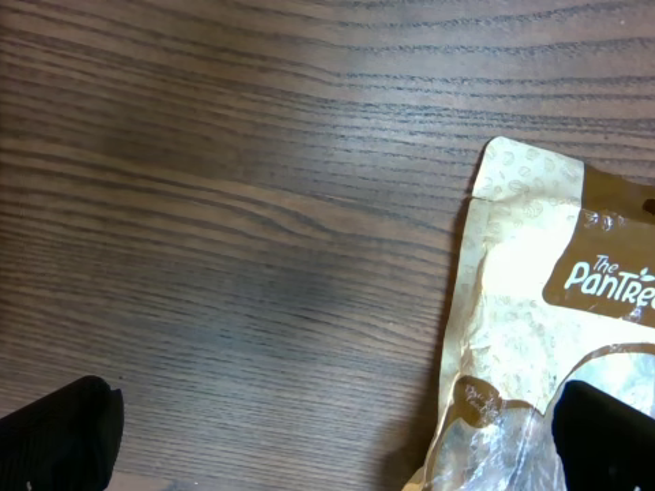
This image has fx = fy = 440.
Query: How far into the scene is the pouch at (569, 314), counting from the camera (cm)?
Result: 19.8 cm
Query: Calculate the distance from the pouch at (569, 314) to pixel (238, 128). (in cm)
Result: 16.6 cm
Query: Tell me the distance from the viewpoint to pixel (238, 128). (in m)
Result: 0.182 m
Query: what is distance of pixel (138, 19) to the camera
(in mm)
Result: 169 mm
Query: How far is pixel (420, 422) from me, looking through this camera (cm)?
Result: 22.7 cm
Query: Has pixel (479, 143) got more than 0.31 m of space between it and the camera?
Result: no
